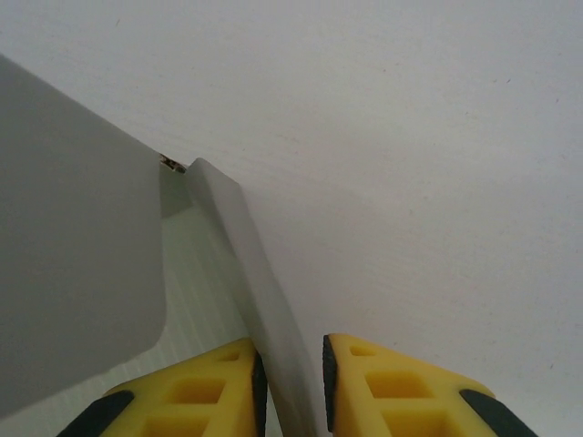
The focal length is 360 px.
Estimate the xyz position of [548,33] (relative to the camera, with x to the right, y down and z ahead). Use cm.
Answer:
(8.0, -5.8, 11.0)

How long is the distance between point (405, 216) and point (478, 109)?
0.133 feet

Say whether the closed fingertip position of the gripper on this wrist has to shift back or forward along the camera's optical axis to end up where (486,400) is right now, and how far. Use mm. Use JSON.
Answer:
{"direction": "back", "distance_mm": 33}

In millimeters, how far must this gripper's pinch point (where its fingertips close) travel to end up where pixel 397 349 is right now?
36

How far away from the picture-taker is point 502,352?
0.354 ft

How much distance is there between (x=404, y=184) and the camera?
111mm

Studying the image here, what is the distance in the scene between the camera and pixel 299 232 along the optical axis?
113 mm

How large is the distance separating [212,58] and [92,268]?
0.08 meters

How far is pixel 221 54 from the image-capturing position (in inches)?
4.59

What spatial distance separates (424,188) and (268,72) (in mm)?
62

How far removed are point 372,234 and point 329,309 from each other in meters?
0.03

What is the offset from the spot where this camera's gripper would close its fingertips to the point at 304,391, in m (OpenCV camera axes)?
(0.002, 0.015, 0.009)

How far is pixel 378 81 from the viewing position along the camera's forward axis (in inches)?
4.45

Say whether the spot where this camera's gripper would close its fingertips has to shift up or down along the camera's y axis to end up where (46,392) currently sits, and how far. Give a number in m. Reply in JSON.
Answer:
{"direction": "down", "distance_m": 0.024}

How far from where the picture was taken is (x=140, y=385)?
6.6 cm

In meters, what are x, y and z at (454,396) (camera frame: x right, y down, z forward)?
(0.028, 0.031, 0.061)

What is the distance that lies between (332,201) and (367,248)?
0.02m

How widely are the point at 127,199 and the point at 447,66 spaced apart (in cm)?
11.2

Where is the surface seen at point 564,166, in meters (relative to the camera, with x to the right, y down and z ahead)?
(0.083, -0.016, 0.108)

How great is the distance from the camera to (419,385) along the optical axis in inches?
2.68

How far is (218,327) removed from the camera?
0.11 m

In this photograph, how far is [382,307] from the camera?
111 mm
